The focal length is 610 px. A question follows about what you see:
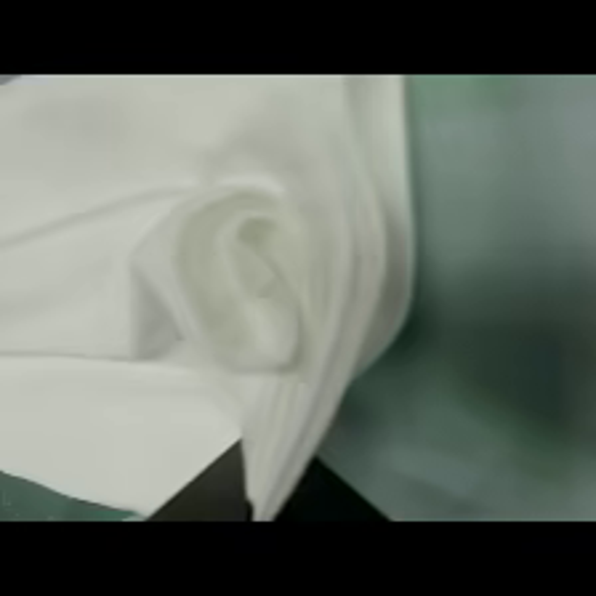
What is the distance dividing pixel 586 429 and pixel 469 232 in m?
0.057

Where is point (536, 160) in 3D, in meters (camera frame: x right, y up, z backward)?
(0.054, 0.033, -0.119)

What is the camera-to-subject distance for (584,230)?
0.121m

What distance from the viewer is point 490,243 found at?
13.4 cm

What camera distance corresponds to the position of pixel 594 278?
0.126m

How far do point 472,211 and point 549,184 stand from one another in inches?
0.66

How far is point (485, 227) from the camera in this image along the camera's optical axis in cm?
13.3

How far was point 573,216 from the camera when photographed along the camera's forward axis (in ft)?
0.396

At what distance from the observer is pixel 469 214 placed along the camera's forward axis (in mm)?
133

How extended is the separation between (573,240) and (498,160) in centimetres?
2.2

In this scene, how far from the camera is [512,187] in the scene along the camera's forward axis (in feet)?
0.408

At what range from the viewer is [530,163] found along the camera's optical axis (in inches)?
4.71

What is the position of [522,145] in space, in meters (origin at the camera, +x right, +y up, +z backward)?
(0.051, 0.036, -0.119)

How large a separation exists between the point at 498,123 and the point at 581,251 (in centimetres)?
3.1

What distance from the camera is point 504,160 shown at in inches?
4.82

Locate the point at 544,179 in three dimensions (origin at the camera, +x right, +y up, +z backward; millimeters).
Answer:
(56, 30, -120)
